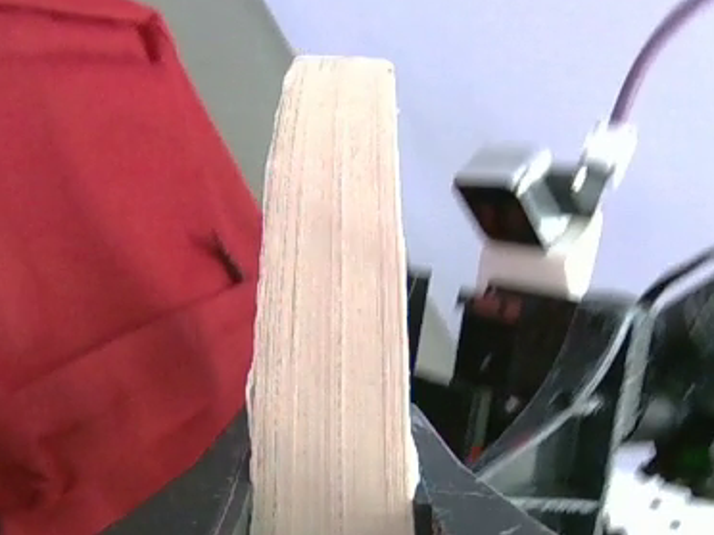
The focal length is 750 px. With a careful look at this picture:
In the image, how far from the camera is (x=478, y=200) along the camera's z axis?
0.335 metres

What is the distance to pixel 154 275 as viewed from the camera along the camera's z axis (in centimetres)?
39.7

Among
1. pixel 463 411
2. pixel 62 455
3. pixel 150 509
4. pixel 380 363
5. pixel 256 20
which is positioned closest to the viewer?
pixel 150 509

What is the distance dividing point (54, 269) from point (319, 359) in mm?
266

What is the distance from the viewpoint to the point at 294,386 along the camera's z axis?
109mm

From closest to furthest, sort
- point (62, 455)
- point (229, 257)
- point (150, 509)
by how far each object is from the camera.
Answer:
point (150, 509) < point (62, 455) < point (229, 257)

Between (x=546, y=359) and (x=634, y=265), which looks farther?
(x=634, y=265)

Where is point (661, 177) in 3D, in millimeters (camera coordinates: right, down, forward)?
(299, -88, 756)

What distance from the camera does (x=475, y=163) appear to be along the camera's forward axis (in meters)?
0.340

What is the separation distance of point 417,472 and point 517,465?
0.576 feet

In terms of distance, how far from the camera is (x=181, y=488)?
0.315 ft

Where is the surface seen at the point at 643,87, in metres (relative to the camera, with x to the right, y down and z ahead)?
(0.274, -0.171, 0.740)

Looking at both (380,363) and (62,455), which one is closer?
(380,363)

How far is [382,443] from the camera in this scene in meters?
0.103

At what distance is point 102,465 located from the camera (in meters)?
0.320

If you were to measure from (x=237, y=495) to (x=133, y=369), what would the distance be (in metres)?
0.272

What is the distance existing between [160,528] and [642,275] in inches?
30.60

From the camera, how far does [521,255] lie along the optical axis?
0.336 metres

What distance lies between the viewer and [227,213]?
485 millimetres

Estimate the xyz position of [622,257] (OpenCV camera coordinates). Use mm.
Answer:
(276, -9, 793)

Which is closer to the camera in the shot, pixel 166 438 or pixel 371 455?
pixel 371 455

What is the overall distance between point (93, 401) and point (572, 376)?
0.659ft

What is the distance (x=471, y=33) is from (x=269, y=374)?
740mm
